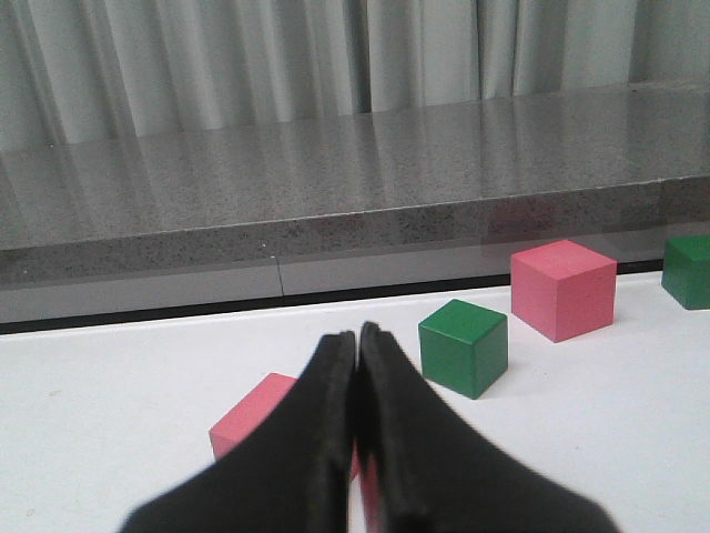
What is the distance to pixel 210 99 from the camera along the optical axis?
112.0 centimetres

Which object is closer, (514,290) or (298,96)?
(514,290)

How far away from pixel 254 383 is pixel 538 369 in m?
0.23

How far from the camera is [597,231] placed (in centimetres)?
53.3

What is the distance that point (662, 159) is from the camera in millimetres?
571

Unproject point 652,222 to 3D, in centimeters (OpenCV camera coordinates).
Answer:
(28.6, -1.9, 52.8)

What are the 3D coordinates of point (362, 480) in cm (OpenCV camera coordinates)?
(0.1, 4.5, 10.3)

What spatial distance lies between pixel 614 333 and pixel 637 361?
40mm

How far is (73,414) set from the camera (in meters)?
0.44

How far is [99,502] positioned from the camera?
0.35 meters

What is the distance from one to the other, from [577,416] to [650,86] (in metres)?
0.88

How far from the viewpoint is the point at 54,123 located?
1.16 metres

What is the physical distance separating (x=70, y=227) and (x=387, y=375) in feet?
1.91

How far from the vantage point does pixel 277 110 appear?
1.15 m

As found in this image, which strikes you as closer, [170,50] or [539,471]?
[539,471]

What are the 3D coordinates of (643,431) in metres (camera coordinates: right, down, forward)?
(0.187, 0.123, 0.357)

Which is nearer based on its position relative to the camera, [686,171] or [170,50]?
[686,171]

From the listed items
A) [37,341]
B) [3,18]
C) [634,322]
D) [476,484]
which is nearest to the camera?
[476,484]

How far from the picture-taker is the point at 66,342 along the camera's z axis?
552 mm

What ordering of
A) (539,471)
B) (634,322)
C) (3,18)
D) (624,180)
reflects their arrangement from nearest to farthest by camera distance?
(539,471), (634,322), (624,180), (3,18)

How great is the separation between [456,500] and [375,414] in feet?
0.10

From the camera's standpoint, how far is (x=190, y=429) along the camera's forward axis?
1.347 feet

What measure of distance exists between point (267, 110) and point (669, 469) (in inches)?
39.52
